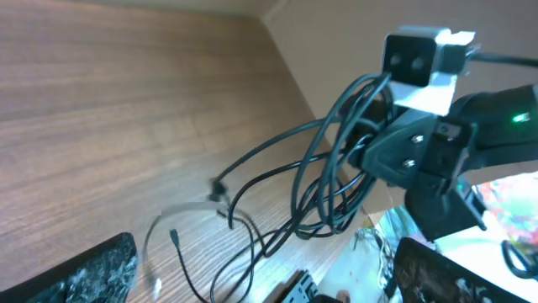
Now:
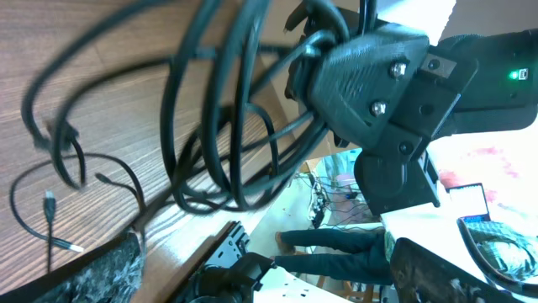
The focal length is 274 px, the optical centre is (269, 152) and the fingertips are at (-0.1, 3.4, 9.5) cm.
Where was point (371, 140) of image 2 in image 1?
[408, 183]
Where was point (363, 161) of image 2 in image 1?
[410, 196]
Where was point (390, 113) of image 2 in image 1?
[418, 164]
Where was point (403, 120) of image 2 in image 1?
[429, 168]
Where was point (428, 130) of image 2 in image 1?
[447, 173]
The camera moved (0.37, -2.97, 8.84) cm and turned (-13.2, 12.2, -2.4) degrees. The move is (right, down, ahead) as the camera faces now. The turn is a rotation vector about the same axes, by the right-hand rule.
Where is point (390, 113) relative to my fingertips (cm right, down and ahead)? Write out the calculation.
Same point in image 1: (418, 164)
Lens distortion: small
Corrected for the turn = (418, 164) rotated by (13.2, -12.2, 2.4) degrees = (351, 106)
Shift in x = 351 - 390 = -39 px
Pixels from centre = 351 - 269 = 82 px
Depth = (focal length * move right - pixels from centre * move ahead) / shift = (274 * 0.37 - 82 * 8.84) / (-39) = (101.38 - 724.88) / (-39) = -623.5 / (-39) = 16.0 cm
Right of the camera = (x - centre x) * depth / focal length = (390 - 269) * 16.0 / 274 = 7.1 cm
Down from the camera = (y - centre y) * depth / focal length = (113 - 152) * 16.0 / 274 = -2.3 cm
Offset = (right, down, depth) - fingertips = (7.1, -2.3, 16.0) - (-0.1, 3.4, 9.5) = (7.2, -5.7, 6.5) cm
Between the fingers? no
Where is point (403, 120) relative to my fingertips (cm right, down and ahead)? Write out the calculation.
Same point in image 1: (429, 168)
Lens distortion: small
Corrected for the turn = (429, 168) rotated by (13.2, -12.2, 2.4) degrees = (360, 111)
Shift in x = 360 - 403 = -43 px
Pixels from centre = 360 - 269 = 91 px
Depth = (focal length * move right - pixels from centre * move ahead) / shift = (274 * 0.37 - 91 * 8.84) / (-43) = (101.38 - 804.44) / (-43) = -703.06 / (-43) = 16.4 cm
Right of the camera = (x - centre x) * depth / focal length = (403 - 269) * 16.4 / 274 = 8.0 cm
Down from the camera = (y - centre y) * depth / focal length = (120 - 152) * 16.4 / 274 = -1.9 cm
Offset = (right, down, depth) - fingertips = (8.0, -1.9, 16.4) - (-0.1, 3.4, 9.5) = (8.1, -5.3, 6.9) cm
Between the fingers? no
